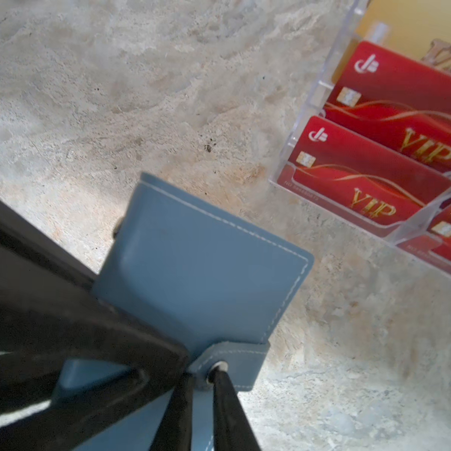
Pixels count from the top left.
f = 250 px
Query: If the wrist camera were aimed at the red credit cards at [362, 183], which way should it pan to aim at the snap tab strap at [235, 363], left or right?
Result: Left.
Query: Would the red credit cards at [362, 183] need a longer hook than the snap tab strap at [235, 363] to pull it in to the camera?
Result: Yes.
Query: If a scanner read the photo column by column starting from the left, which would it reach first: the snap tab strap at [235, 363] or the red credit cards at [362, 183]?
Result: The snap tab strap.
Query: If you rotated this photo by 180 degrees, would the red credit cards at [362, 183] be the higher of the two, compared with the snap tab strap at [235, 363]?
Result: No.
